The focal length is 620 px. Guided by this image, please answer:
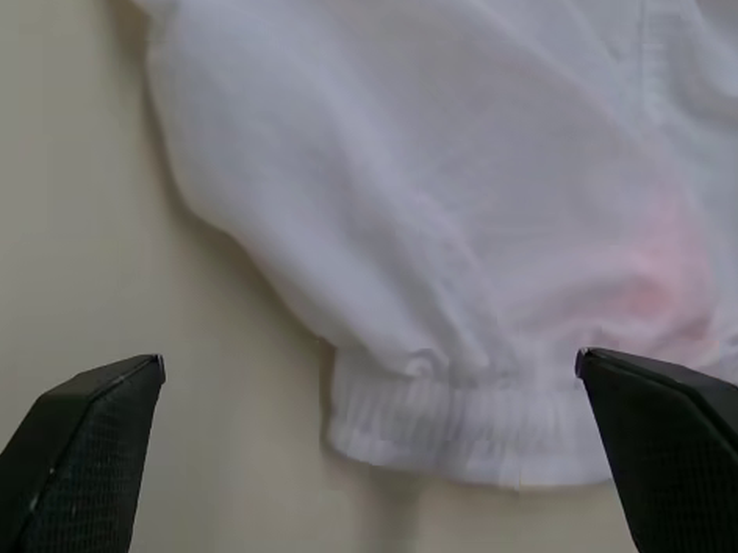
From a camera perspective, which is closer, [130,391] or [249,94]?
[130,391]

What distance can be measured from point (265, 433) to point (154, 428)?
25 millimetres

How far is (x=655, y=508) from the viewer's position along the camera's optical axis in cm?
8.0

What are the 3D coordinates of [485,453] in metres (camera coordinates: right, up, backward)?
(0.028, -0.043, -0.150)

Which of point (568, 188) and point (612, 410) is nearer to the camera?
point (612, 410)

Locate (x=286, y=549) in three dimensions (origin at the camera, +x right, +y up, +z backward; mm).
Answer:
(-17, -58, -127)

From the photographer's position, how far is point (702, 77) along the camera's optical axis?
0.20m

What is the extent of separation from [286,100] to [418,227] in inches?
1.42

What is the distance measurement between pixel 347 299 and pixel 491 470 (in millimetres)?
60

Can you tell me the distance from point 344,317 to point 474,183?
0.04 metres

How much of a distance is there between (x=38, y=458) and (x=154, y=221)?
66 millimetres

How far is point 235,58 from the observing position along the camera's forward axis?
0.12 meters

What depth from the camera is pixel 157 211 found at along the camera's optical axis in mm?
121

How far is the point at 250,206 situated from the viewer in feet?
0.39

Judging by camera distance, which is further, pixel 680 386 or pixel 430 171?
pixel 430 171

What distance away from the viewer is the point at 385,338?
5.20 inches

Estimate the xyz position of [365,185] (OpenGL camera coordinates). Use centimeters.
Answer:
(-0.1, 1.8, -12.3)

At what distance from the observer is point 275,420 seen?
129mm

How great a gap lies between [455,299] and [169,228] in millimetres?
61

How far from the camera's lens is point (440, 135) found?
0.14 m

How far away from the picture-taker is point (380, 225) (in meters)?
0.12
